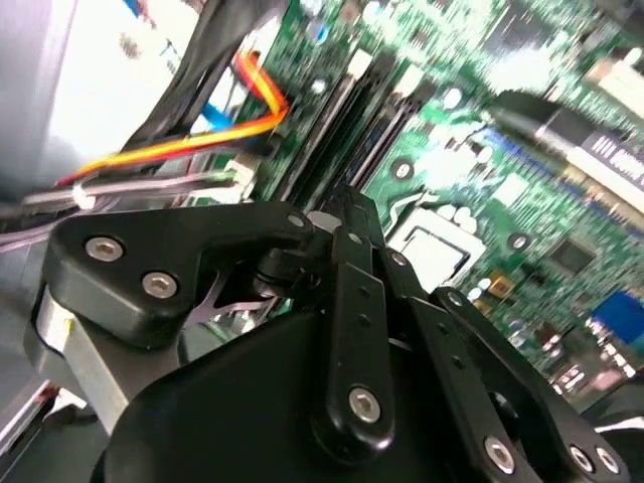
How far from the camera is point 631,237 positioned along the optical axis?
0.677 ft

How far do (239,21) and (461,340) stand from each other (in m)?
0.100

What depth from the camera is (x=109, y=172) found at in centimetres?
14.6

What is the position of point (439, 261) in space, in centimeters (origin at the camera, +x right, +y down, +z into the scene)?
(6.3, 1.2, 21.1)

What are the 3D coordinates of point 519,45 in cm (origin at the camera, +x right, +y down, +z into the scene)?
(8.4, -8.2, 16.7)

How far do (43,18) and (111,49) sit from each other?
1.26 inches

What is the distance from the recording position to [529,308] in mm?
229

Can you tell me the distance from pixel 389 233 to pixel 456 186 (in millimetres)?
40

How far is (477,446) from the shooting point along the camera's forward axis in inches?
2.58

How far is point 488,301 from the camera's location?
0.739 feet

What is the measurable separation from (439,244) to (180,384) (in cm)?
16.9

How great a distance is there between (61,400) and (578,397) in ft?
0.950

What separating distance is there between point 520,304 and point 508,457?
0.595ft

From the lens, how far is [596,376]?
8.36 inches

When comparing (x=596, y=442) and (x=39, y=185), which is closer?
(x=596, y=442)

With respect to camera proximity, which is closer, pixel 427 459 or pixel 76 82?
pixel 427 459

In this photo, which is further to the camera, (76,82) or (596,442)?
(76,82)

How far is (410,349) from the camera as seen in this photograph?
0.095 metres

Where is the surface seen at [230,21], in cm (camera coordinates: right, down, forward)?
(-2.4, -5.9, 10.8)

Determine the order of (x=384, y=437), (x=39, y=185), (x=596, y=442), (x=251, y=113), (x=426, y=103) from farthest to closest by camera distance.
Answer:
1. (x=39, y=185)
2. (x=251, y=113)
3. (x=426, y=103)
4. (x=596, y=442)
5. (x=384, y=437)

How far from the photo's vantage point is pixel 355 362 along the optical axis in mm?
72

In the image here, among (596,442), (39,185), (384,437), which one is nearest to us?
(384,437)

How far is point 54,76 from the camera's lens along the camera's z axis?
198mm
